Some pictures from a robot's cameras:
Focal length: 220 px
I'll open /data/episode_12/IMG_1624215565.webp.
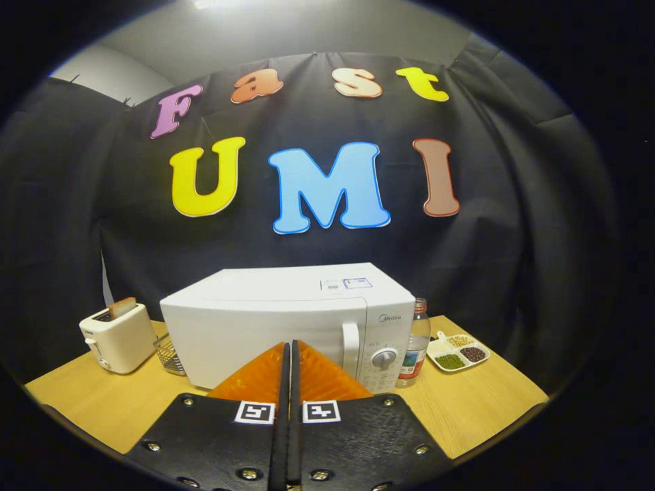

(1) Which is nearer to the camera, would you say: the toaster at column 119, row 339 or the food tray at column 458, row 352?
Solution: The toaster
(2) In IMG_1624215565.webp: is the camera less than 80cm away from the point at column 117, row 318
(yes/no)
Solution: Yes
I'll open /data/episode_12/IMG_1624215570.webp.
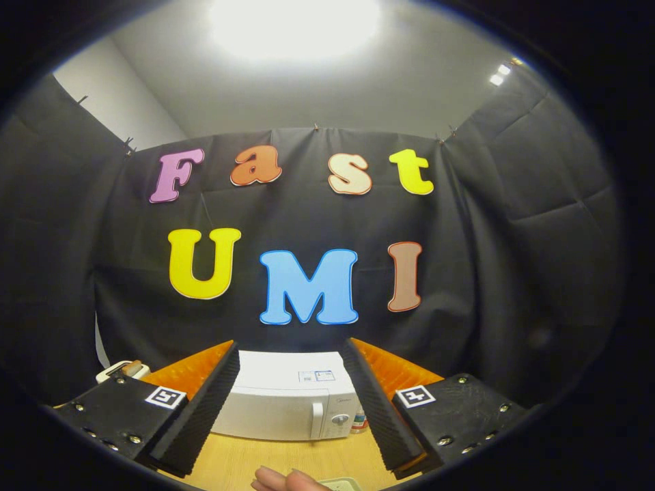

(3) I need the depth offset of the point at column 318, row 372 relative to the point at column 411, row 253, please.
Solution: -32.8cm
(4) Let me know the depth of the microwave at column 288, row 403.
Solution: 34.1cm
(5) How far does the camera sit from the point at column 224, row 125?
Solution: 192.7cm
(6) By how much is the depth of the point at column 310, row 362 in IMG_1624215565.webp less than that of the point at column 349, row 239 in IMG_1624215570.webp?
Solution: 68.6cm
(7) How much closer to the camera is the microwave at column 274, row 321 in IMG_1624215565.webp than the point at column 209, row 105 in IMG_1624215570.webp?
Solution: 130.1cm
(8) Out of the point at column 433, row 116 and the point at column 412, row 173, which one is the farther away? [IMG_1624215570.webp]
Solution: The point at column 433, row 116
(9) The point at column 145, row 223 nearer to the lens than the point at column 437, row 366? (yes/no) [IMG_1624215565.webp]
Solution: No
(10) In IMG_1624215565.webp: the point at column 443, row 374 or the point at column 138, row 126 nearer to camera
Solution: The point at column 443, row 374
